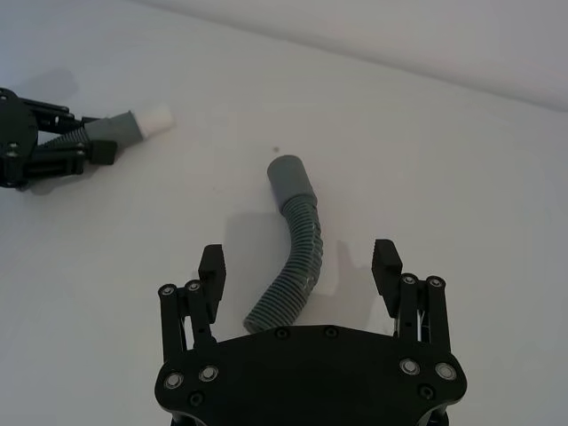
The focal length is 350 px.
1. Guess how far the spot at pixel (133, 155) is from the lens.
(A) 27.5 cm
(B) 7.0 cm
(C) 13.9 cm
(A)
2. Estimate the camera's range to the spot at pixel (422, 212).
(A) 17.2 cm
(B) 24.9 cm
(B)
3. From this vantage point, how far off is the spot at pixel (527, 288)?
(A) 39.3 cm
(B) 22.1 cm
(B)
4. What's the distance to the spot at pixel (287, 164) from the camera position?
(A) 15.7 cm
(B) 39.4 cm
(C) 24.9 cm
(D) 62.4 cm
(C)
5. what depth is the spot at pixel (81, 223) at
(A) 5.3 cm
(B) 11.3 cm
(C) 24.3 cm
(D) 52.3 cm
(C)
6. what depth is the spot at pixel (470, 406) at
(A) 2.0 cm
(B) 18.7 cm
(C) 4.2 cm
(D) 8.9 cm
(B)
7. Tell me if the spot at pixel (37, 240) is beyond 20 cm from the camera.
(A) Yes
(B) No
(A)
